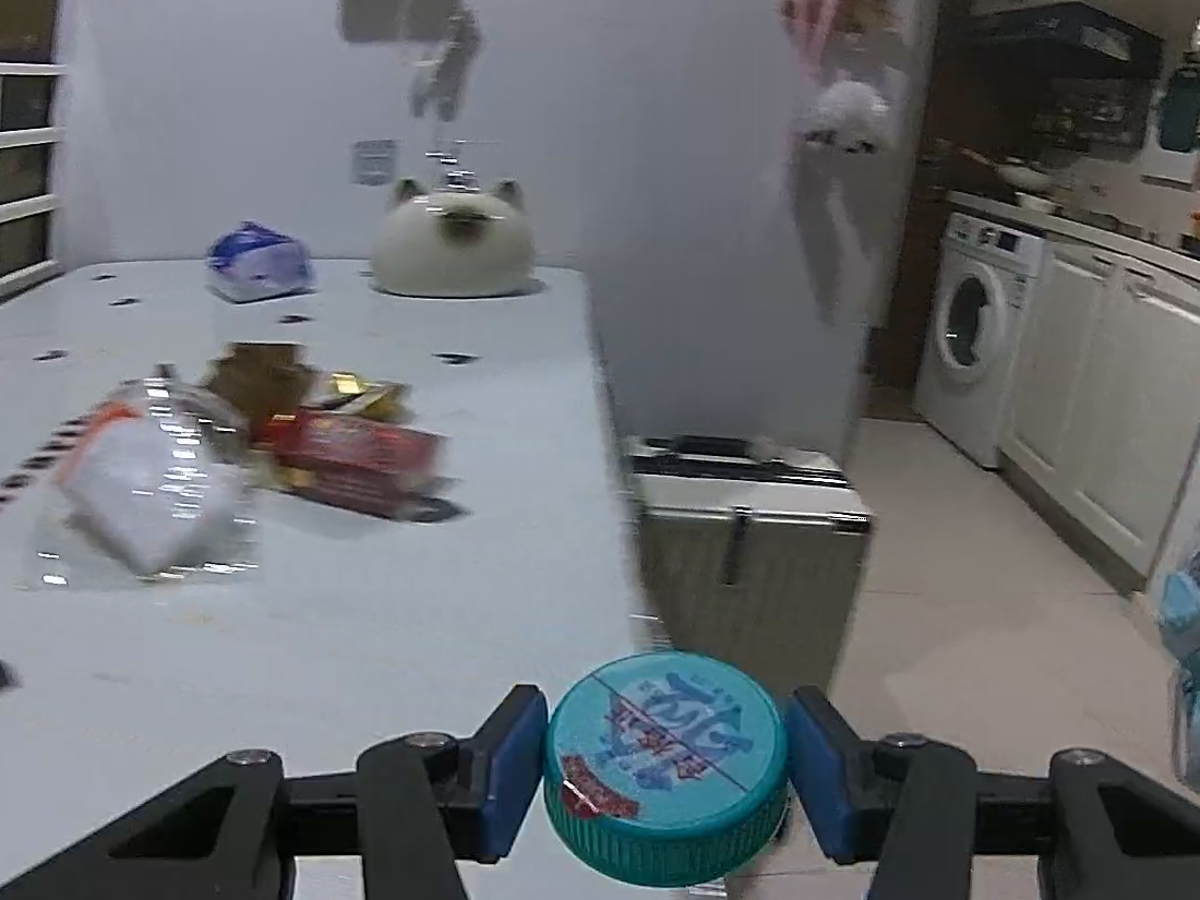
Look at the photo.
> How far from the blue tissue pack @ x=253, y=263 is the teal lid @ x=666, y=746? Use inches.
Looks like 30.7 inches.
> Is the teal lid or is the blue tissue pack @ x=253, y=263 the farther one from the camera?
The blue tissue pack is the farther one.
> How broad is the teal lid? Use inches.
I'd say 1.5 inches.
